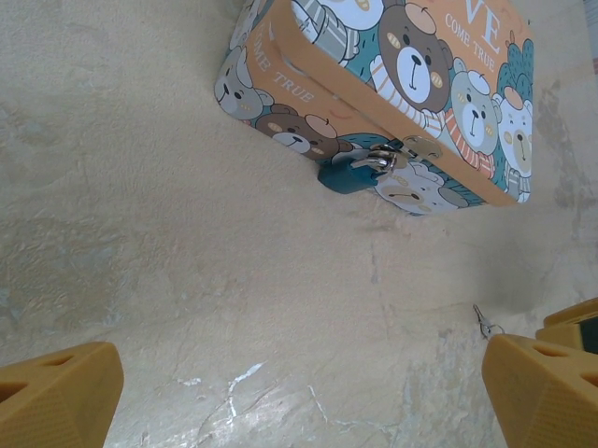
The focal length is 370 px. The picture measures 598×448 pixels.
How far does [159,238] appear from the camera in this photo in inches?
6.26

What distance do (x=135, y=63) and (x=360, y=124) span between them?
10.5 centimetres

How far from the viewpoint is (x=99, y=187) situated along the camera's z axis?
0.148m

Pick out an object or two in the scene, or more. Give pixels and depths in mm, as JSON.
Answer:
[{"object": "picture box", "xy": [374, 84], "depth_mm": 141}, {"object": "padlock", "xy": [348, 177], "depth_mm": 201}, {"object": "key", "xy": [484, 323], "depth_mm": 297}]

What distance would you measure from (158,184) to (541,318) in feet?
1.237

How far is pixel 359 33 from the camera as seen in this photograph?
0.140 metres

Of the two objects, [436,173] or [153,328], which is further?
[436,173]

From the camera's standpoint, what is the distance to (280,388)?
184 mm

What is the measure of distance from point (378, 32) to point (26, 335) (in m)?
0.175

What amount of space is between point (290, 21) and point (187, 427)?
0.166 meters

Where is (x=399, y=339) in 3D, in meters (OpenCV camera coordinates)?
(0.067, 0.075, 0.237)

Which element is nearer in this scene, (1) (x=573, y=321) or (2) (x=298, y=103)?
(2) (x=298, y=103)

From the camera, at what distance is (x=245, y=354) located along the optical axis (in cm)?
17.5

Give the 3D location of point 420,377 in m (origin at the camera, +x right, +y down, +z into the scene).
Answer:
(0.084, 0.103, 0.245)

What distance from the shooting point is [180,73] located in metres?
0.174

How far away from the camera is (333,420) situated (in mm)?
200

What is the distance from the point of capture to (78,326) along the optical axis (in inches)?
5.43

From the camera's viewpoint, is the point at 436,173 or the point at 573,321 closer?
the point at 436,173
